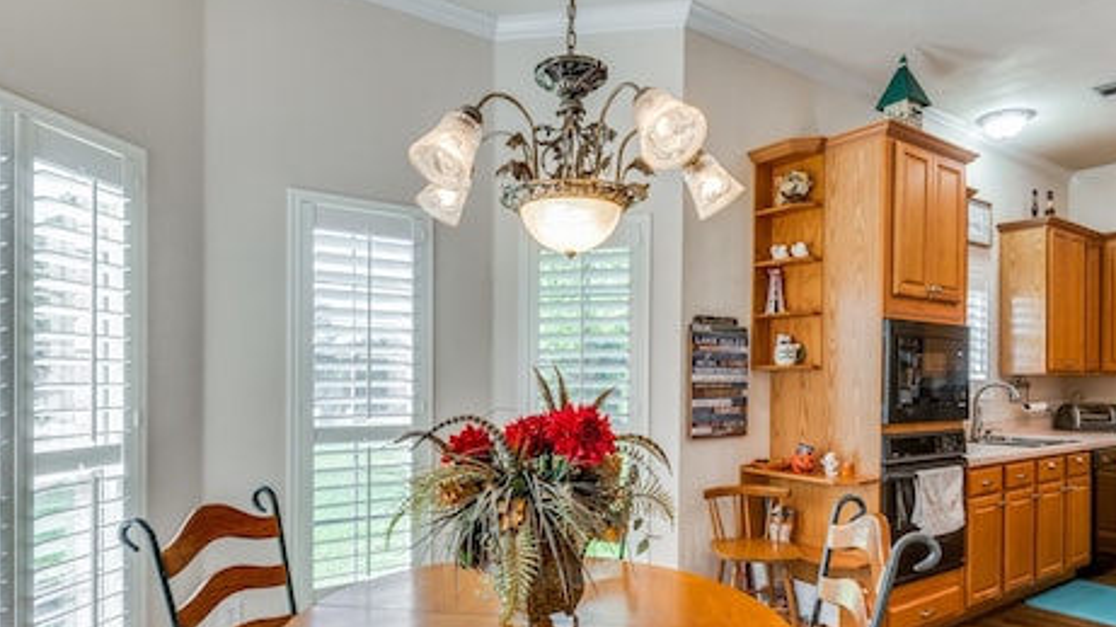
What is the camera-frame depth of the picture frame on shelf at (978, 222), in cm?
496.1
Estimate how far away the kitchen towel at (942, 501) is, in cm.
353.5
